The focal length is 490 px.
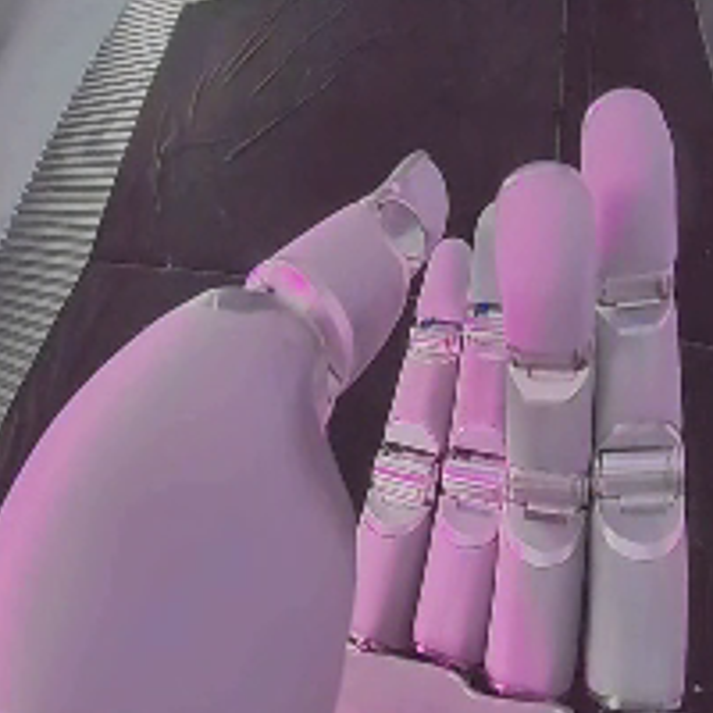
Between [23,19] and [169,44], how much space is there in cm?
94.3

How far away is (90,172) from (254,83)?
48.4 cm

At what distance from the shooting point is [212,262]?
2.946ft

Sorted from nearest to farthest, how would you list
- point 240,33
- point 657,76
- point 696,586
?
point 696,586
point 657,76
point 240,33

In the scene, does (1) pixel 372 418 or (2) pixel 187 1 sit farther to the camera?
(2) pixel 187 1

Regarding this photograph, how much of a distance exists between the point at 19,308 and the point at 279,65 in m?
0.80

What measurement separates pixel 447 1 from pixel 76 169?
101.4 cm

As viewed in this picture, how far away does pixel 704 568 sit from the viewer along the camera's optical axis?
0.53m

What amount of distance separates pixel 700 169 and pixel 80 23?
1947 mm

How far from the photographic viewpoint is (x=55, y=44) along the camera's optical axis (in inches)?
56.76

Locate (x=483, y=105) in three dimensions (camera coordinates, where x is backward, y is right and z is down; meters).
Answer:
(-0.865, 0.244, -0.383)

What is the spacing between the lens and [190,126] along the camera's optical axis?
1.06 meters

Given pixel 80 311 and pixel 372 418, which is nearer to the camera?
pixel 372 418

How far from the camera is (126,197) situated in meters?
1.04

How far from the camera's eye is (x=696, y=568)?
53.5 centimetres

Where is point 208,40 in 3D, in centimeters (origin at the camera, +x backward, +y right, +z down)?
(-118.4, -39.5, -69.7)

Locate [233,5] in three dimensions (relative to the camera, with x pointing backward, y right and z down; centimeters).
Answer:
(-121.4, -33.7, -80.3)

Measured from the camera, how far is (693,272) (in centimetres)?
66.8

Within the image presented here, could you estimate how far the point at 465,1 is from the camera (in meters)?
0.98

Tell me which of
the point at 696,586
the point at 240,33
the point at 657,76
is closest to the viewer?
the point at 696,586

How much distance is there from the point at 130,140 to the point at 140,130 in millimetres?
36

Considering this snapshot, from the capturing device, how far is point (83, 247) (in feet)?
3.37

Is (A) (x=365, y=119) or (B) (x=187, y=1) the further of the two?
(B) (x=187, y=1)
